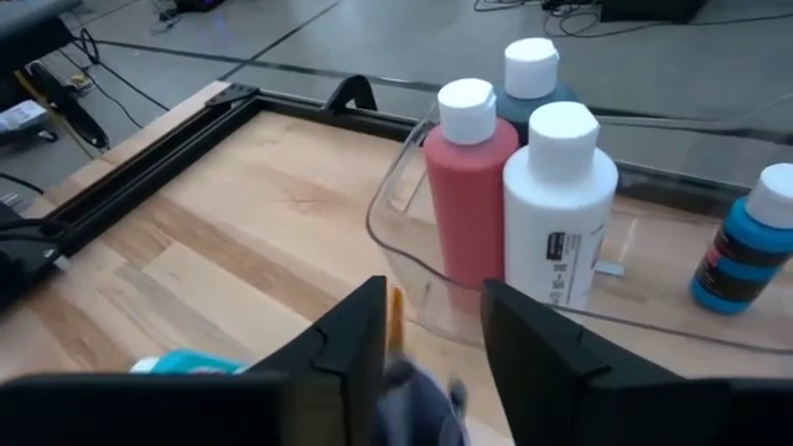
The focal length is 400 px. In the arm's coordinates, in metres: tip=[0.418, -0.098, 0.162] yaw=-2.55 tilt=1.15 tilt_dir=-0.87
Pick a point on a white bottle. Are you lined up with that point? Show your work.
White bottle: at (560, 200)
Going straight down, the gripper lands: below the image
Gap right in the image ≈ 0.052 m
Gap up in the image ≈ 0.064 m
Image right, in the arm's axes = (cos(yaw), sin(yaw)) = (cos(-2.55), sin(-2.55)) = (-0.830, -0.558)
Image up, in the arm's axes = (-sin(yaw), cos(yaw)) = (0.558, -0.830)
Move = gap right * image right + gap up * image up = 0.052 * (-0.830, -0.558) + 0.064 * (0.558, -0.830) = (-0.007, -0.082) m
Goal = tip + move = (0.418, -0.098) + (-0.007, -0.082) = (0.411, -0.180) m
Distance to move = sqrt((-0.007)^2 + (-0.082)^2) = 0.082 m
Lined up (within 0.02 m)? 0.082 >= 0.02, so no
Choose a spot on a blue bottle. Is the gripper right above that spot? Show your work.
Blue bottle: at (740, 249)
Going straight down, the gripper lands: below the image
Gap right in the image ≈ 0.158 m
Gap up in the image ≈ 0.082 m
Image right, in the arm's axes = (cos(yaw), sin(yaw)) = (cos(-2.55), sin(-2.55)) = (-0.830, -0.558)
Image up, in the arm's axes = (-sin(yaw), cos(yaw)) = (0.558, -0.830)
Move = gap right * image right + gap up * image up = 0.158 * (-0.830, -0.558) + 0.082 * (0.558, -0.830) = (-0.085, -0.156) m
Goal = tip + move = (0.418, -0.098) + (-0.085, -0.156) = (0.333, -0.254) m
Distance to move = sqrt((-0.085)^2 + (-0.156)^2) = 0.178 m
Lined up (within 0.02 m)? 0.178 >= 0.02, so no
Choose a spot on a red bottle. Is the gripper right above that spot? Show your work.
Red bottle: at (470, 186)
Going straight down, the gripper lands: below the image
Gap right in the image ≈ 0.016 m
Gap up in the image ≈ 0.093 m
Image right, in the arm's axes = (cos(yaw), sin(yaw)) = (cos(-2.55), sin(-2.55)) = (-0.830, -0.558)
Image up, in the arm's axes = (-sin(yaw), cos(yaw)) = (0.558, -0.830)
Move = gap right * image right + gap up * image up = 0.016 * (-0.830, -0.558) + 0.093 * (0.558, -0.830) = (0.039, -0.086) m
Goal = tip + move = (0.418, -0.098) + (0.039, -0.086) = (0.457, -0.184) m
Distance to move = sqrt(0.039^2 + (-0.086)^2) = 0.094 m
Lined up (within 0.02 m)? 0.094 >= 0.02, so no
